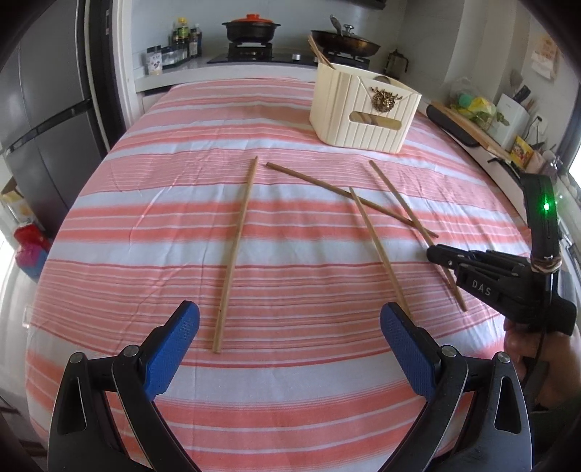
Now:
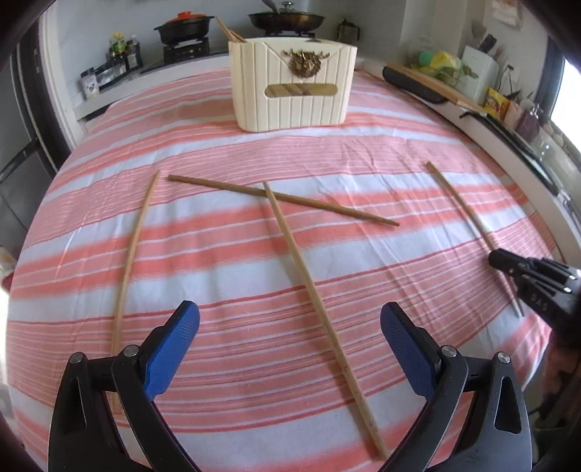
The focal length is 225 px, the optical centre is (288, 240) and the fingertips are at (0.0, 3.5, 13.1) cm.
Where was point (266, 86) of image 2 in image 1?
[351, 112]
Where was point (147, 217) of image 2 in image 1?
[252, 192]
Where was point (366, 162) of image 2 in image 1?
[417, 188]
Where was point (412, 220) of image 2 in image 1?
[446, 235]
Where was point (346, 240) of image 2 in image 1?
[406, 239]
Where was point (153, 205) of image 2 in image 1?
[256, 183]
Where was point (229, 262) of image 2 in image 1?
[330, 238]
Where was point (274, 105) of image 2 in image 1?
[353, 128]
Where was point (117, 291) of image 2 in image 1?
[226, 245]
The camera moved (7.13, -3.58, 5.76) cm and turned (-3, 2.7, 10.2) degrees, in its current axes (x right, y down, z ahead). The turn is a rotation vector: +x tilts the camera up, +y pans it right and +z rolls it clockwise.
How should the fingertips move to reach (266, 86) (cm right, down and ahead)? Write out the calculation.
In image 1: (351, 112)
Lens distortion: too large to triangulate
Depth by eye ≈ 22.5 cm
Right of the camera ≈ -2.7 cm
Down from the camera ≈ -18.6 cm
From the fingertips = (right, down, depth) - fingertips = (-2.7, -18.6, 22.5) - (0.0, 3.5, 13.1) = (-2.7, -22.1, 9.4) cm
Is that point where the fingertips would close? no
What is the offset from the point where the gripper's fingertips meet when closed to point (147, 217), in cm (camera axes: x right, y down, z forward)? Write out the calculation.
In image 1: (252, 192)
Lens distortion: too large to triangulate
Depth by eye ≈ 18.2 cm
Right of the camera ≈ -13.4 cm
Down from the camera ≈ -2.2 cm
From the fingertips = (right, down, depth) - fingertips = (-13.4, -2.2, 18.2) - (0.0, 3.5, 13.1) = (-13.4, -5.7, 5.1) cm
Is that point where the fingertips would close? no
